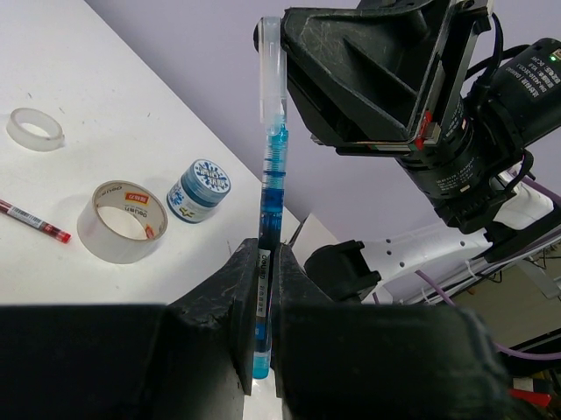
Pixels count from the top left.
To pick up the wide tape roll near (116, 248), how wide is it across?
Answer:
3.1 inches
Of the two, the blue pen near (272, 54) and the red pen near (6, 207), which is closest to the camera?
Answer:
the blue pen
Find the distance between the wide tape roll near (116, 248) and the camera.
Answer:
14.1 inches
